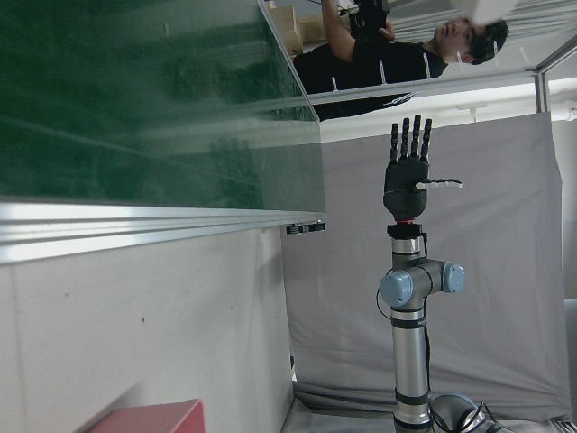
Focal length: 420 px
> What's the depth of the surface at <524, 396> in this frame?
A. 1377 millimetres B. 787 millimetres
A
> Along the viewing direction, how far away is the surface at <477, 163>?
A. 2199 millimetres B. 1394 millimetres
B
> How far away from the viewer does the surface at <409, 180> sit?
A. 1040 millimetres B. 2802 millimetres C. 1707 millimetres D. 4598 millimetres
A
> Is the surface at <85, 225> or the surface at <101, 277> the nearer one?
A. the surface at <85, 225> B. the surface at <101, 277>
A
